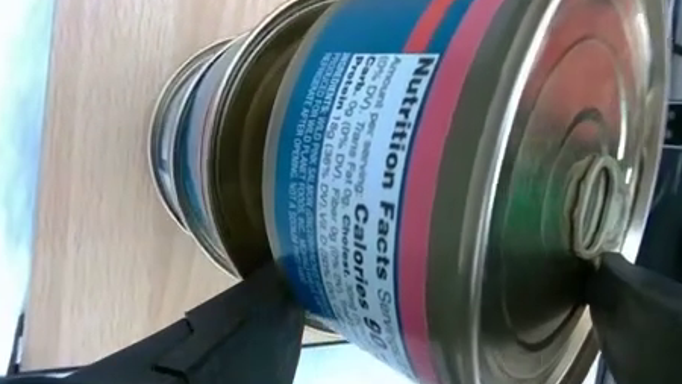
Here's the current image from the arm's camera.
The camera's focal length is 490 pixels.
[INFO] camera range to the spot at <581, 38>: 0.08 metres
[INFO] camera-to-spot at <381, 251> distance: 0.07 metres
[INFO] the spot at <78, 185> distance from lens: 0.20 metres
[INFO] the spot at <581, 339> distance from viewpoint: 0.10 metres
